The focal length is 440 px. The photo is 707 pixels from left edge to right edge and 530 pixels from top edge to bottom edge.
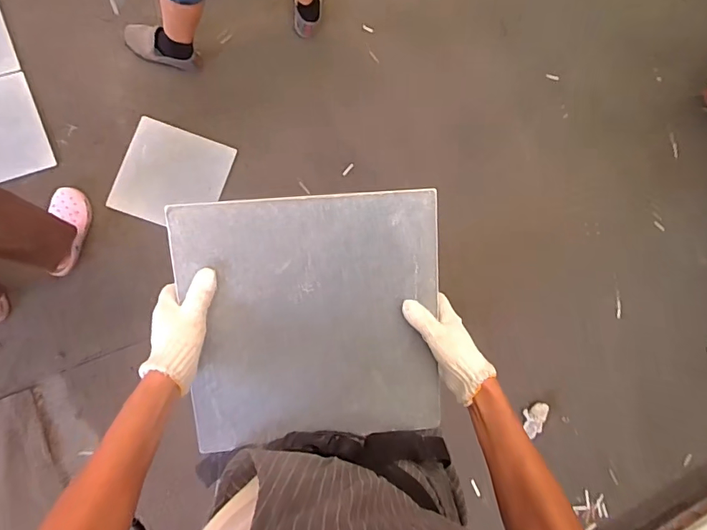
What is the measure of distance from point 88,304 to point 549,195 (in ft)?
5.115

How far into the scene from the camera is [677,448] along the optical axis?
141.1cm

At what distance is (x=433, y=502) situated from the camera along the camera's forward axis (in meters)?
0.491

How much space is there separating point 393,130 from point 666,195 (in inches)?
37.35

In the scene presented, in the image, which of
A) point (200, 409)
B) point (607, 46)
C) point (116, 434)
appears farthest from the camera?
point (607, 46)

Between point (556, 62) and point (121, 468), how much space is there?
1813mm

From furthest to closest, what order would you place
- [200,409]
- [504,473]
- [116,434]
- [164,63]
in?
[164,63] → [200,409] → [504,473] → [116,434]

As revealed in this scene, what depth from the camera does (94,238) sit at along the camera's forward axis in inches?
51.71

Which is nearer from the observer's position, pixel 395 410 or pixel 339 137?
pixel 395 410

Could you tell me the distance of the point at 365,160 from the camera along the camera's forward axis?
1.496 meters

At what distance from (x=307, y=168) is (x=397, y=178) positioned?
32.1cm

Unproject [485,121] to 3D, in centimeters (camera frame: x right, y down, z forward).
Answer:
(47.6, -51.9, 159.9)

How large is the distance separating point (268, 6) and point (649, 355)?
1.668 metres

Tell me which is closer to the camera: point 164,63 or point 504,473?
point 504,473

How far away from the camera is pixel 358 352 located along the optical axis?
53.8 centimetres

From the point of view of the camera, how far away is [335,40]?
4.893ft

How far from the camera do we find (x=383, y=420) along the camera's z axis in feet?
1.809

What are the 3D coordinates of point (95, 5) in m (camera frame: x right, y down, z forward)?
(-0.807, -0.813, 1.384)

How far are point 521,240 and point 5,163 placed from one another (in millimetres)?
1703

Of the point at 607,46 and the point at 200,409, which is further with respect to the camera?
the point at 607,46

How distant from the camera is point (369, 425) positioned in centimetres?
54.9

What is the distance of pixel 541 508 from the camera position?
0.430m

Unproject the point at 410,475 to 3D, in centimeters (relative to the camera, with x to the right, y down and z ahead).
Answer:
(6.4, 23.5, 49.3)
